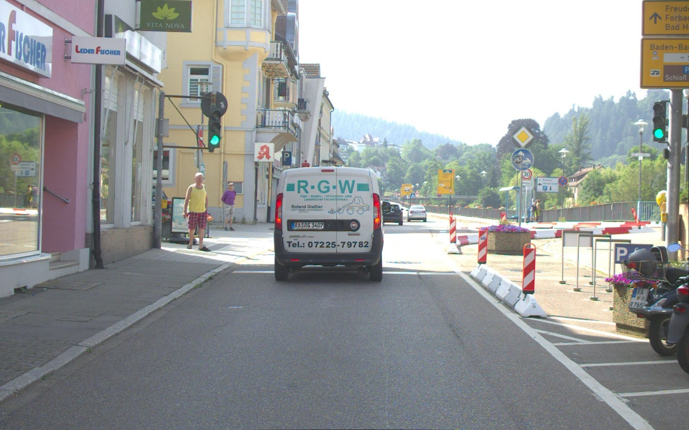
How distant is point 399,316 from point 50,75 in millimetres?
6015

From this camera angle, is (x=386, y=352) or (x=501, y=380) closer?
(x=501, y=380)

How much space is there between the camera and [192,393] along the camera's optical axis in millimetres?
9092

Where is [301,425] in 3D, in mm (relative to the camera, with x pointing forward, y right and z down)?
(7788, -254, 1354)

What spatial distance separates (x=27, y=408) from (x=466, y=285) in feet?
37.5

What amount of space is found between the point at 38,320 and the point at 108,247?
7.61 m

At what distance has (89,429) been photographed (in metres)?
7.81

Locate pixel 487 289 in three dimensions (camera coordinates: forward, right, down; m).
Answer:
(18.59, 2.19, 1.18)

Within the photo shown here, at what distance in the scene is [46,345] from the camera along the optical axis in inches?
444

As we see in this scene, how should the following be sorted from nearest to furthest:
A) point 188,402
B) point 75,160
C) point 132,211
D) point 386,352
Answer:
point 188,402, point 386,352, point 75,160, point 132,211

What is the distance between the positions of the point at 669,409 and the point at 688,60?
18785 mm

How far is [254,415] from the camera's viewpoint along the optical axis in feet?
27.0

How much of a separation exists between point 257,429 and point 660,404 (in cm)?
306

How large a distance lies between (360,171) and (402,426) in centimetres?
1152

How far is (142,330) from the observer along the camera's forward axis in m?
13.1

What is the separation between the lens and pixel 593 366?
428 inches

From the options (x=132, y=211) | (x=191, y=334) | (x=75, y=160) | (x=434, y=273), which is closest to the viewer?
(x=191, y=334)

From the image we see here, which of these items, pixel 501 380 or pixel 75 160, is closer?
pixel 501 380

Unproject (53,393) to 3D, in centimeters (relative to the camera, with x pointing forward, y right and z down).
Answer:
(909, -213, 135)

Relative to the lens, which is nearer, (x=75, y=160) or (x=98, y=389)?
(x=98, y=389)

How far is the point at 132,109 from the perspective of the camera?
23.4m

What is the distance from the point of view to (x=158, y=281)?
60.5 ft

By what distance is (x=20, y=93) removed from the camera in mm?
15351
